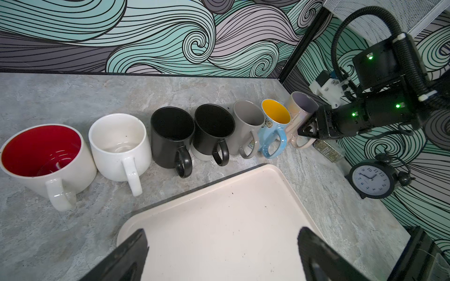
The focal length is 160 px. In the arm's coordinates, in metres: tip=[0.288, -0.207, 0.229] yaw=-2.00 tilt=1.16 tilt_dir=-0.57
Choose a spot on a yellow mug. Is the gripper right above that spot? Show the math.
Yellow mug: pixel (276, 112)
Going straight down, the gripper lands at: (180, 265)
Gap right in the picture ≈ 0.205 m
Gap up in the picture ≈ 0.317 m
Picture right, in the arm's axes = (cos(yaw), sin(yaw)) = (cos(-2.00), sin(-2.00)) = (-0.416, -0.909)
Picture up, in the arm's axes = (-sin(yaw), cos(yaw)) = (0.909, -0.416)
Move = gap right × picture right + gap up × picture up = 0.205 × (-0.416, -0.909) + 0.317 × (0.909, -0.416) = (0.203, -0.318) m
Goal = tip + move = (0.288, -0.207) + (0.203, -0.318) = (0.491, -0.525) m
Distance to move = √(0.203² + (-0.318)²) = 0.377 m
Lined up (within 0.02 m)? 0.377 ≥ 0.02, so no
